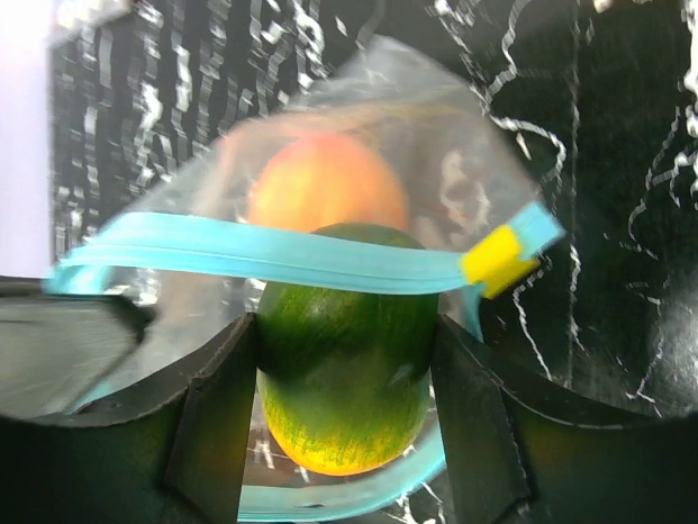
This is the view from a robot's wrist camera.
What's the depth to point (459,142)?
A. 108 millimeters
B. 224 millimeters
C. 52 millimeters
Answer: B
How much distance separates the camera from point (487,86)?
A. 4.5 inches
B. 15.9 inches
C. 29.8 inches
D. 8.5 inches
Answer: D
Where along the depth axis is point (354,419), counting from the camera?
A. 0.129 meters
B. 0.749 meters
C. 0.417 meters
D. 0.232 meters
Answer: A
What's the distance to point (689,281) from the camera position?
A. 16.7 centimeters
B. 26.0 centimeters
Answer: A
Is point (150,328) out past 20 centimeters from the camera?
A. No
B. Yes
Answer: A
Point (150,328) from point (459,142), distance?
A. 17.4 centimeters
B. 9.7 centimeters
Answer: A
